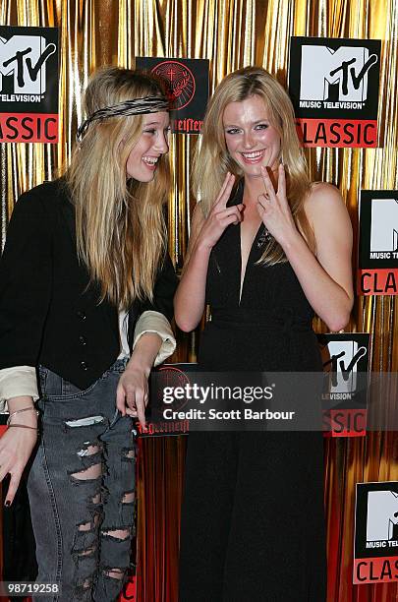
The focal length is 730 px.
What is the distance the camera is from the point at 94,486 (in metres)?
1.48

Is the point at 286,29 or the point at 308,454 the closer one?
the point at 308,454

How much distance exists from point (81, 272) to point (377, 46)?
1336 mm

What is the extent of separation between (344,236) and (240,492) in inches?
25.3

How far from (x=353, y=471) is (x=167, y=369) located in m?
0.71

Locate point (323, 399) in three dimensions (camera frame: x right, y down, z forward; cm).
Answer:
(41, 32, 237)

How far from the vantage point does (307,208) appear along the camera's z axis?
1734mm

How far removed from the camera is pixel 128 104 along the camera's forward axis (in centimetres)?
148

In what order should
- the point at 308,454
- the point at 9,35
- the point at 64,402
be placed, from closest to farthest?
the point at 64,402 → the point at 308,454 → the point at 9,35

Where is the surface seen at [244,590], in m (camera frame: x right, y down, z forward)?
(0.11, 0.67, 1.70)

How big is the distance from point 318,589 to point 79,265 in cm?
100

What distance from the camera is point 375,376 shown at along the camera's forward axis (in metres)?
2.38

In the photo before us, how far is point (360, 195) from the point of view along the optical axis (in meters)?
2.31

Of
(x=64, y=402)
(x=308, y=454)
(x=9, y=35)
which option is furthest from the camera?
(x=9, y=35)

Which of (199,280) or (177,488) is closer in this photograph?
(199,280)

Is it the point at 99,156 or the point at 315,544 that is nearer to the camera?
the point at 99,156

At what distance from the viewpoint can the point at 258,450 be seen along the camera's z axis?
5.52ft

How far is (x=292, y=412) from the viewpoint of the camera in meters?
1.72

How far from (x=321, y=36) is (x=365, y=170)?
16.9 inches

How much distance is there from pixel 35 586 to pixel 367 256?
1420 mm

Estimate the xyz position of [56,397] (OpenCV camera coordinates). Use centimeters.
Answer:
(-28, 19, 143)

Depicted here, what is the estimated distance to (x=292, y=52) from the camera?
7.26 feet

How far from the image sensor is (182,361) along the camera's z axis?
91.3 inches
